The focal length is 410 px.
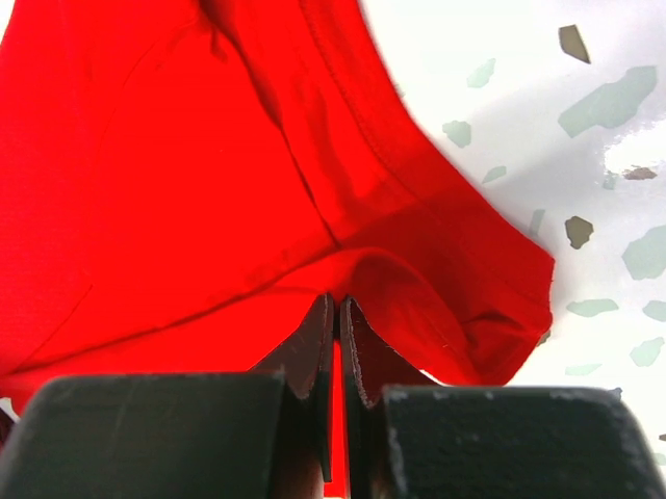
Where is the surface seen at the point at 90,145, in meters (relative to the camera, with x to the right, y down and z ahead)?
(-0.136, -0.060, 0.219)

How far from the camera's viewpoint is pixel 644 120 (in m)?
0.119

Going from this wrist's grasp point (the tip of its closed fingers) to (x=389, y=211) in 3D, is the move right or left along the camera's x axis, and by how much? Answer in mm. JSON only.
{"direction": "right", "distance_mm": 21}

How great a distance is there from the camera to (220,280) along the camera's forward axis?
9.11 inches

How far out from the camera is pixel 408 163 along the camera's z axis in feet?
0.505

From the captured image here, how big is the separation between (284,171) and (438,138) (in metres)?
0.067

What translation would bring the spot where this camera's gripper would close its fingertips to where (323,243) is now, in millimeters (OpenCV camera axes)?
(-7, -23, 36)

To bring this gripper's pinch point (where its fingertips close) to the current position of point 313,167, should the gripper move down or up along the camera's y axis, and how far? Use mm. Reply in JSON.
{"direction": "up", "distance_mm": 54}

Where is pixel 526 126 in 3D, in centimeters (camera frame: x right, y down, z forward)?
(6.0, -4.2, 13.2)

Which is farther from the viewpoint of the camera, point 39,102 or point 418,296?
point 39,102

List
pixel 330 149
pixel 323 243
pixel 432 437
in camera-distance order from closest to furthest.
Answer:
pixel 432 437, pixel 330 149, pixel 323 243

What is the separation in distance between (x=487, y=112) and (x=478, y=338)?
0.295ft

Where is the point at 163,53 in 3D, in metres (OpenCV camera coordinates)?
(-0.074, -0.085, 0.170)

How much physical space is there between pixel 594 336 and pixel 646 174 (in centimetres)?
6.6

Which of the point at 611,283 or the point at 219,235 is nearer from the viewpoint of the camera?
the point at 611,283

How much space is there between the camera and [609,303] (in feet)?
0.492

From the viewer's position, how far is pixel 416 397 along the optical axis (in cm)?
3.3

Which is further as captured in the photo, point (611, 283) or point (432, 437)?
point (611, 283)

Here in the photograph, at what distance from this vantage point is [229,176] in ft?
0.628

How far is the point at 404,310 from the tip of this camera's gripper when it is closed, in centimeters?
4.2

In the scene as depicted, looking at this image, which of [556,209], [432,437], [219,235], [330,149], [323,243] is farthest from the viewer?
[219,235]

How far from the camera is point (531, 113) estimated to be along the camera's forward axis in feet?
0.426

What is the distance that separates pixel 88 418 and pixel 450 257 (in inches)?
5.77

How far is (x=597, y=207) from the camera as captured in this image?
136mm

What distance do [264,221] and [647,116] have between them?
5.87 inches

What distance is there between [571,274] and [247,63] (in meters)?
0.149

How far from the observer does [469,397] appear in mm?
33
